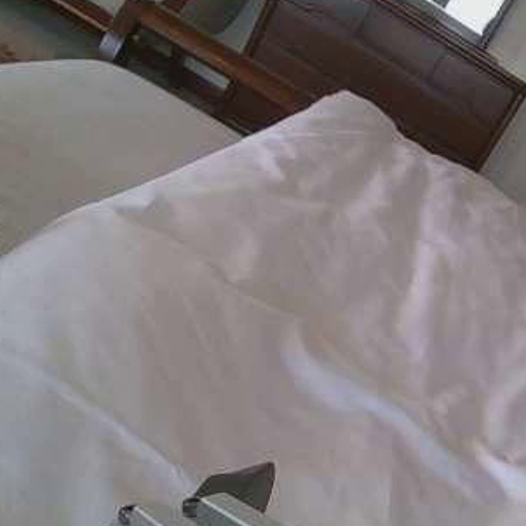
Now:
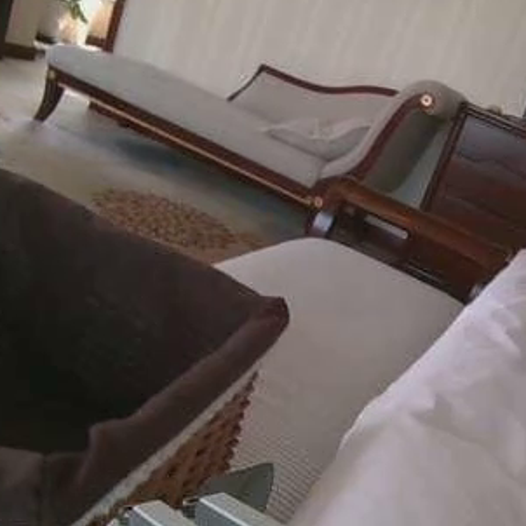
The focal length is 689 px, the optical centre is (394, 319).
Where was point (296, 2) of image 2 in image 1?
out of view
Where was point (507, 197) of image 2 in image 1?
[335, 55]
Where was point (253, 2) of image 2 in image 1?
out of view
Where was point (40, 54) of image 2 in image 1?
out of view
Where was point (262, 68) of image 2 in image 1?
out of view
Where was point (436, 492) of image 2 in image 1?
[109, 276]
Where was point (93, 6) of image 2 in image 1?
out of view
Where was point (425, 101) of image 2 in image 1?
out of view
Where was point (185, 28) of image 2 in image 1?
out of view
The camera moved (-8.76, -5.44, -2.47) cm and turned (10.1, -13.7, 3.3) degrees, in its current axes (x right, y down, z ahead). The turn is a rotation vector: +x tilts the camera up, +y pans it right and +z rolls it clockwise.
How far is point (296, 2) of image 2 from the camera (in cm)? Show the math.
Match in image 1: out of view, so can't triangulate
Depth by eye ~ 360.3 cm
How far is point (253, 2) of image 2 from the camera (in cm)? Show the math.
Match in image 1: out of view, so can't triangulate
Depth by eye ~ 365.8 cm
